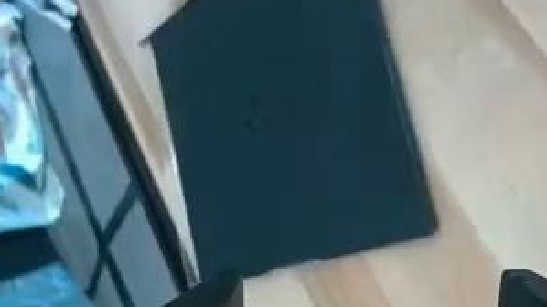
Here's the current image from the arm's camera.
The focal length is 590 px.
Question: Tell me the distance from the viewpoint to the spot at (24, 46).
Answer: Along the camera's viewing axis, the spot at (24, 46) is 317.2 cm out.

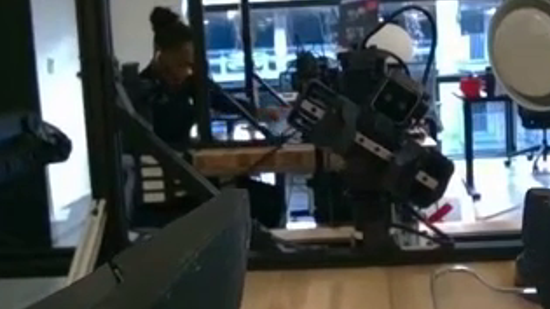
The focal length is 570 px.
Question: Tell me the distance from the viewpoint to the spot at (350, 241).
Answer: Along the camera's viewing axis, the spot at (350, 241) is 82.5 cm out.

